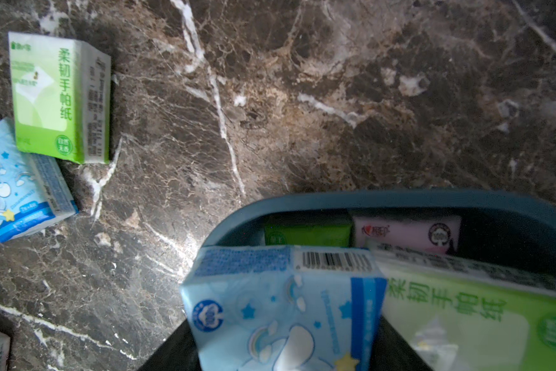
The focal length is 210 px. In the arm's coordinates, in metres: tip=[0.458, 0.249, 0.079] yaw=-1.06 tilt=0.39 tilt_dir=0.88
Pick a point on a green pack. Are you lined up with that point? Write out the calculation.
Green pack: at (60, 70)
Spot straight below the gripper: (296, 259)
Error right in the picture ≈ -0.146 m
Error up in the picture ≈ 0.118 m
Picture right, in the arm's axes = (cos(yaw), sin(yaw)) = (cos(-1.06), sin(-1.06)) = (0.489, -0.872)
Picture up, in the arm's axes = (-sin(yaw), cos(yaw)) = (0.872, 0.489)
Move = error right * picture right + error up * picture up = -0.146 * (0.489, -0.872) + 0.118 * (0.872, 0.489) = (0.032, 0.185) m
Goal = tip + move = (0.458, 0.249) + (0.032, 0.185) = (0.490, 0.434) m
Length of the move = sqrt(0.032^2 + 0.185^2) = 0.188 m
Lined up (within 0.02 m)? 0.188 >= 0.02, so no
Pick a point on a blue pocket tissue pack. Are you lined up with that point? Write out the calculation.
Blue pocket tissue pack: at (47, 204)
Spot straight below the gripper: (296, 259)
Error right in the picture ≈ -0.187 m
Error up in the picture ≈ 0.037 m
Picture right, in the arm's axes = (cos(yaw), sin(yaw)) = (cos(-1.06), sin(-1.06)) = (0.489, -0.872)
Picture up, in the arm's axes = (-sin(yaw), cos(yaw)) = (0.872, 0.489)
Move = error right * picture right + error up * picture up = -0.187 * (0.489, -0.872) + 0.037 * (0.872, 0.489) = (-0.059, 0.181) m
Goal = tip + move = (0.458, 0.249) + (-0.059, 0.181) = (0.399, 0.430) m
Length of the move = sqrt((-0.059)^2 + 0.181^2) = 0.190 m
Lined up (within 0.02 m)? 0.190 >= 0.02, so no
